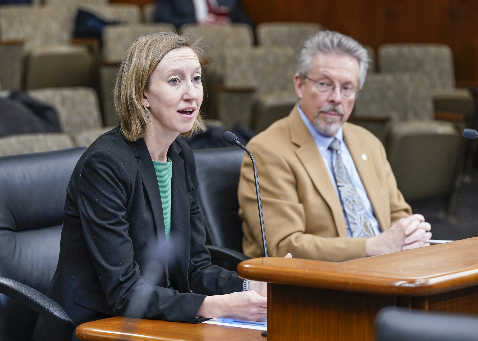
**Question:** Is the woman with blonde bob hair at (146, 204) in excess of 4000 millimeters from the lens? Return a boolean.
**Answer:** false

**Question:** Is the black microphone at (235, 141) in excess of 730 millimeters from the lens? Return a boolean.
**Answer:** true

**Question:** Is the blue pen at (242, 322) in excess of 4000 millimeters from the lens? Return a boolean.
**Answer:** false

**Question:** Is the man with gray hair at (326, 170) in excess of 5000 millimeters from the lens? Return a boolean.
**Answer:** false

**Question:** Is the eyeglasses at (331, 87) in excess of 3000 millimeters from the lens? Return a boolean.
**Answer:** false

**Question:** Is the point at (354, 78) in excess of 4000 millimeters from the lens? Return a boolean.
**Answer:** false

